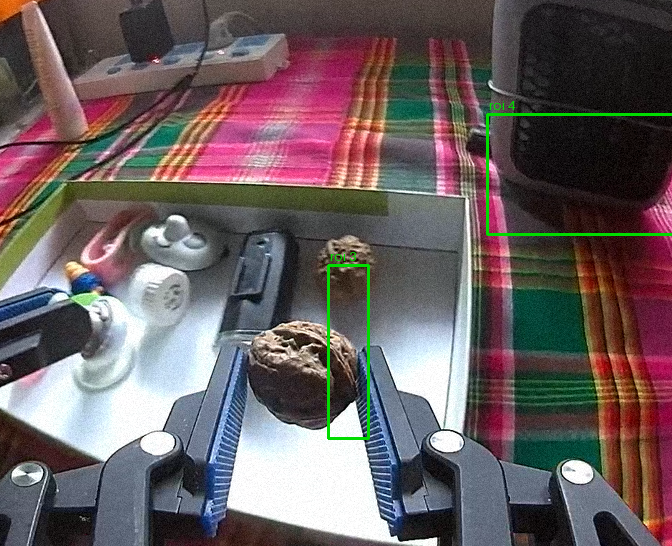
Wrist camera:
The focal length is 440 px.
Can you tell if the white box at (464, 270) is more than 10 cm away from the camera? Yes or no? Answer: Yes
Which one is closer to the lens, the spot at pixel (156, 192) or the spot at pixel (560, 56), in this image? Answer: The spot at pixel (560, 56)
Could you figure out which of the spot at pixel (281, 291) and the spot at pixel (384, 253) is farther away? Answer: The spot at pixel (384, 253)
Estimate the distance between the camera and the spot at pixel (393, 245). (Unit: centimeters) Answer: ~21.8 cm
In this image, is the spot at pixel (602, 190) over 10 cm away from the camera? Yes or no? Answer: Yes
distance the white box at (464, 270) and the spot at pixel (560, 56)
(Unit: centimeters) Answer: ~11.7 cm
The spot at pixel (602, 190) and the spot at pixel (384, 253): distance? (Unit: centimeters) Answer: ~13.0 cm
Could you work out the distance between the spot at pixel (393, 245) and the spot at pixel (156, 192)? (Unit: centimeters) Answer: ~13.2 cm
